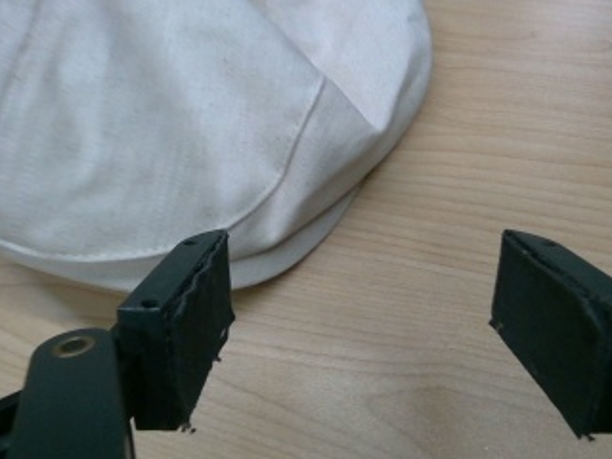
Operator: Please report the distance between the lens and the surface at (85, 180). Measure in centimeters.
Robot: 11.9
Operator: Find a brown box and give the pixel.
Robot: Not found.
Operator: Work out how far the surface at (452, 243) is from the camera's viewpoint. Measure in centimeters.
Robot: 16.0
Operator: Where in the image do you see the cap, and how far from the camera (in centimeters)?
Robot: (180, 123), 13.5 centimetres
